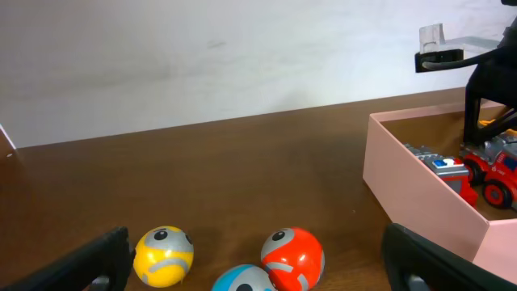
* **gripper-frame offset to the blue ball at pixel (245, 278):** left by 1 centimeter, down by 11 centimeters and forward by 7 centimeters
* **fingertips → the orange-red ball at pixel (292, 254):** 14 centimeters
